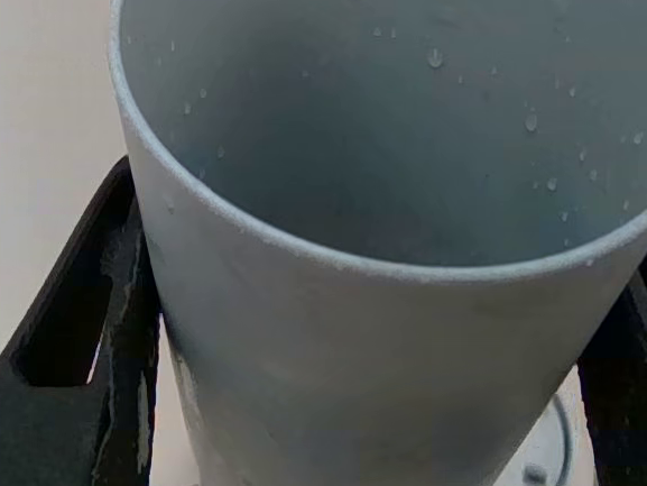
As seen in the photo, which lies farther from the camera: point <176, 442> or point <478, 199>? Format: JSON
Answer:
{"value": "point <176, 442>"}
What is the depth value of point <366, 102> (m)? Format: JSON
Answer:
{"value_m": 0.150}
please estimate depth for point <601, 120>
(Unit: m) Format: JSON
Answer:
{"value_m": 0.117}
